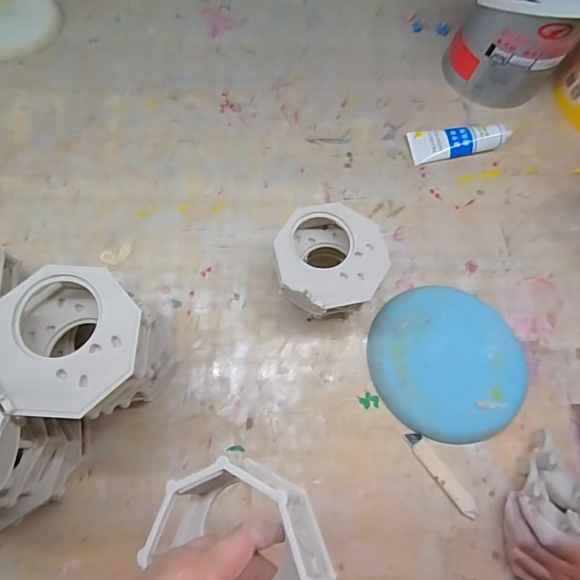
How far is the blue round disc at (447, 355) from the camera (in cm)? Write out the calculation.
Opposite edges: (367, 364), (527, 364)
Real span ≈ 19.1 cm
Span in pixels = 527 - 367 = 160 px
Focal length ≈ 410 px
Distance from the camera = focal length * real span / span in pixels = 410 * 19.1 / 160 = 48.9 cm
